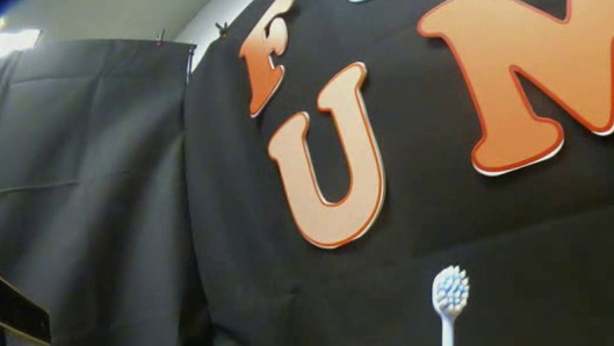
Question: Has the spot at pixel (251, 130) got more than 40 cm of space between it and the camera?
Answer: yes

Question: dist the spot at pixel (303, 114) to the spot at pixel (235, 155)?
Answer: The actual distance between the spot at pixel (303, 114) and the spot at pixel (235, 155) is close to 22.9 cm.

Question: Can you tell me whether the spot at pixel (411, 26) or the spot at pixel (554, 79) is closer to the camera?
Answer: Of the spot at pixel (411, 26) and the spot at pixel (554, 79), nearest the camera position is the spot at pixel (554, 79).

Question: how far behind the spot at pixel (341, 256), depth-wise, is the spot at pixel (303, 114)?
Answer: From the camera, the spot at pixel (303, 114) is more distant than the spot at pixel (341, 256) by 10.0 cm.

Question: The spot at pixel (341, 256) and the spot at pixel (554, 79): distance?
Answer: The spot at pixel (554, 79) lies at a distance from the spot at pixel (341, 256) of about 42.2 cm.

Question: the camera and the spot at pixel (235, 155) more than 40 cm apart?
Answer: yes

